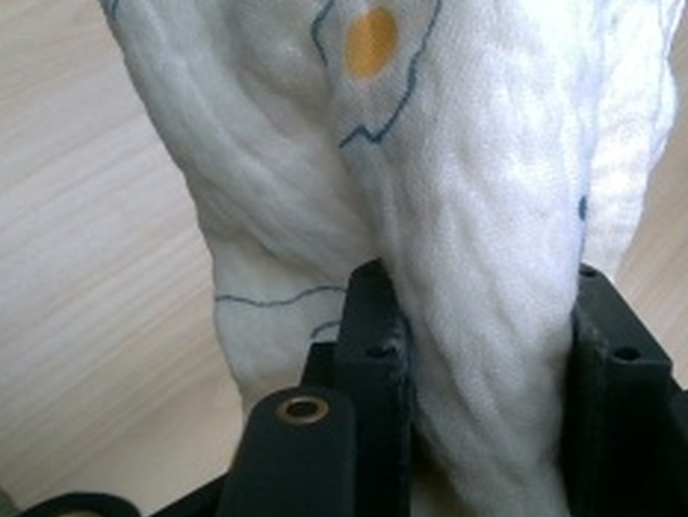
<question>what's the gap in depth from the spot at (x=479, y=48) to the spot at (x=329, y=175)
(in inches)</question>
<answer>1.0 inches</answer>
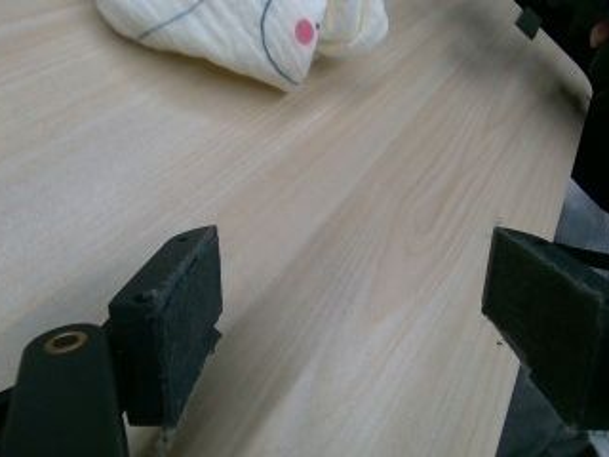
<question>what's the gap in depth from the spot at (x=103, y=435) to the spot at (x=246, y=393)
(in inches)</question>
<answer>3.0 inches</answer>
